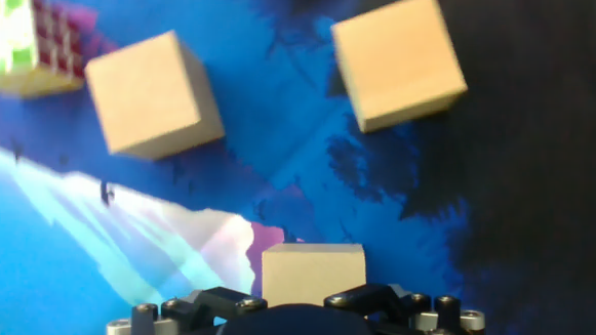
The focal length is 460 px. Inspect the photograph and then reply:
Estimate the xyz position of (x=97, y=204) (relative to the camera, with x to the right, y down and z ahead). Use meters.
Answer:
(-0.144, 0.026, 0.337)

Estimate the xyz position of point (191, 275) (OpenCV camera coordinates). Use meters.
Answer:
(-0.074, 0.075, 0.327)

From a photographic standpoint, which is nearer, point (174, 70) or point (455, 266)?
point (174, 70)

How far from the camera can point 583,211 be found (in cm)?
30.2

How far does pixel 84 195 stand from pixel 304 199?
6.27 inches

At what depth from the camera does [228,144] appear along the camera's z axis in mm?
330

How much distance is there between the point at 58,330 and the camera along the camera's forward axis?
0.33m

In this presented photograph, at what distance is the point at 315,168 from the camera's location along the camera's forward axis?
0.32 meters

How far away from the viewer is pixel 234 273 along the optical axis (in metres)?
0.32

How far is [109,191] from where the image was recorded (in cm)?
33.7

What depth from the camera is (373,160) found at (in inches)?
12.55

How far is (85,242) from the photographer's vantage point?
0.34 metres

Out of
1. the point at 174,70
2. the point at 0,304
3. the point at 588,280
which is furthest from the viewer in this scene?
the point at 0,304

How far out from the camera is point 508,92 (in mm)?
312

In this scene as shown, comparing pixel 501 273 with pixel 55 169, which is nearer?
pixel 501 273

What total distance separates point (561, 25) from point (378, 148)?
0.15 meters

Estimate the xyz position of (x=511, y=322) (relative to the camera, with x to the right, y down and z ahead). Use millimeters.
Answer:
(139, 100, 303)

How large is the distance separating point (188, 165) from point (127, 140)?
0.204 ft

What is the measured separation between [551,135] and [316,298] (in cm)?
19.0

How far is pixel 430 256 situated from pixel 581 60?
0.543ft

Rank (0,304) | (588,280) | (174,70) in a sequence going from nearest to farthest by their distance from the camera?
(174,70) → (588,280) → (0,304)

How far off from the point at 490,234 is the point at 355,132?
11.2 centimetres
